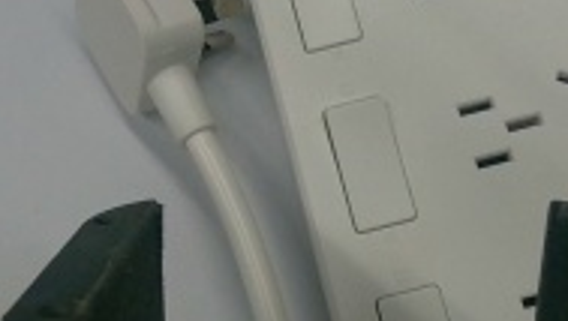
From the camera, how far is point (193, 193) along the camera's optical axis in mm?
172

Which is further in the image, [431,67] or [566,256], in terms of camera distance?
[431,67]

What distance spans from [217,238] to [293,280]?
22 mm

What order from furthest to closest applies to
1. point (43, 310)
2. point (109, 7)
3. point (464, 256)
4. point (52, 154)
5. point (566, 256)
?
point (52, 154), point (109, 7), point (464, 256), point (566, 256), point (43, 310)

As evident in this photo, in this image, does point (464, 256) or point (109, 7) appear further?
point (109, 7)

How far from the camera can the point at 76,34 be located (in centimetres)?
19.0

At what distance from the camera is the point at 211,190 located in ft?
0.50

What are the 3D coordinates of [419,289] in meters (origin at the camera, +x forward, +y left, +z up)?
(0.135, -0.028, -0.027)

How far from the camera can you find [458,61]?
0.15 metres

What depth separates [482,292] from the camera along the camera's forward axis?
0.13 meters

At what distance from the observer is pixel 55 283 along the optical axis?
7.3cm

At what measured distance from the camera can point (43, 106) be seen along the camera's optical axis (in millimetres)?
184

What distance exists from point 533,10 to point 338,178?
0.06 m

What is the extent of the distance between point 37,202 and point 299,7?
8.6 cm

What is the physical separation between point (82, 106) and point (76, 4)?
0.089 ft

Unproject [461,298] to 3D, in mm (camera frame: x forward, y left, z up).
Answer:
(133, -37, -29)

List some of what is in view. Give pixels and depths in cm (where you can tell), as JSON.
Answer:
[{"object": "strip", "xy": [497, 40], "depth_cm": 15.1}, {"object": "cord", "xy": [250, 253]}]

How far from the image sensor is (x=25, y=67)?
0.19 metres
